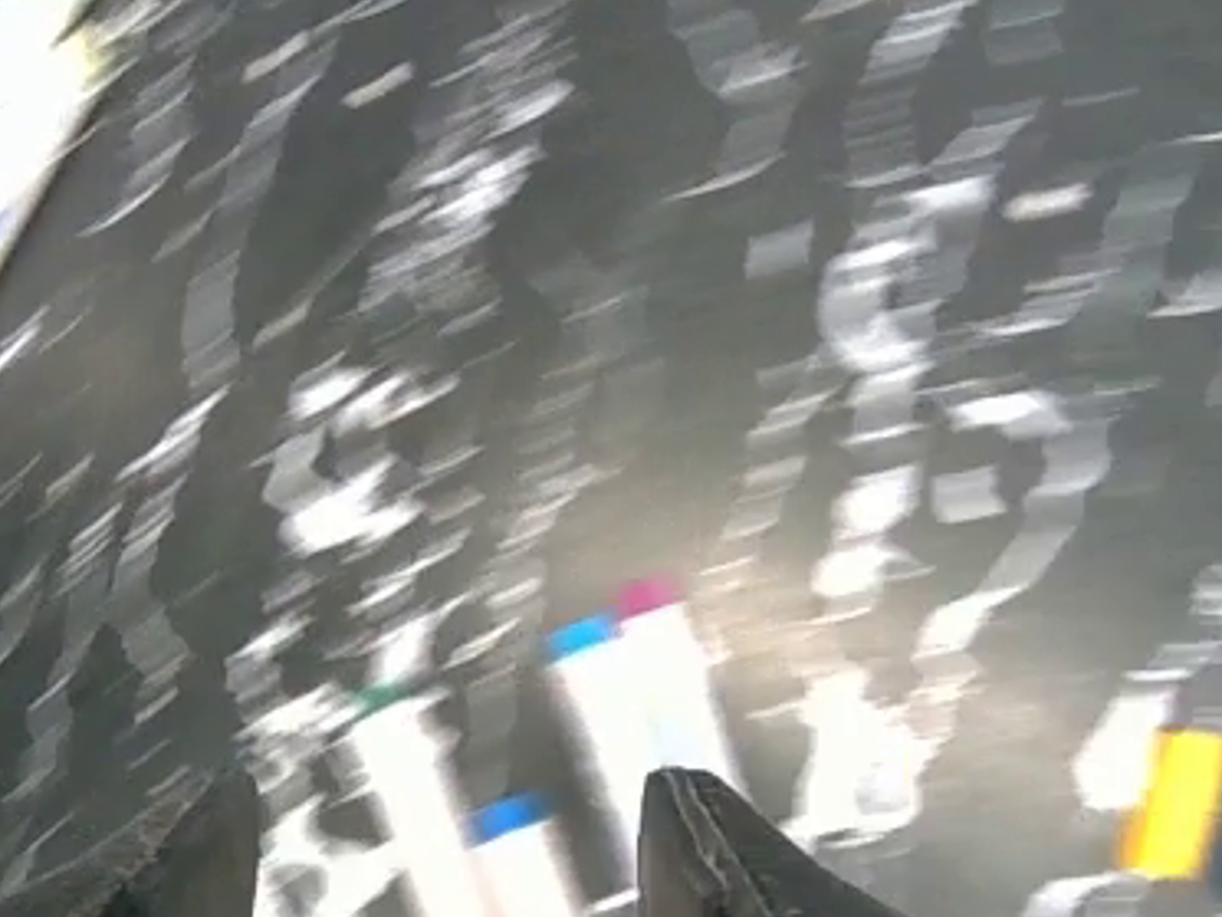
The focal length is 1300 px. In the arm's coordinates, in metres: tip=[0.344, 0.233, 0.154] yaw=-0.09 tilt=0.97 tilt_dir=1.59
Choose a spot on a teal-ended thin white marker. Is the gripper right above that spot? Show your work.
Teal-ended thin white marker: at (520, 852)
Going straight down, the gripper lands at: (568, 766)
Offset right in the picture ~ -0.010 m
Offset up in the picture ~ -0.019 m
Picture right, in the arm's axes = (cos(yaw), sin(yaw)) = (cos(-0.09), sin(-0.09)) = (0.996, -0.090)
Picture up, in the arm's axes = (-sin(yaw), cos(yaw)) = (0.090, 0.996)
Move = offset right * picture right + offset up * picture up = -0.010 * (0.996, -0.090) + (-0.019) * (0.090, 0.996) = (-0.012, -0.018) m
Goal = tip + move = (0.344, 0.233) + (-0.012, -0.018) = (0.332, 0.215) m
Distance to move = sqrt((-0.012)**2 + (-0.018)**2) = 0.022 m
Lined up (within 0.02 m)? 0.022 >= 0.02, so no
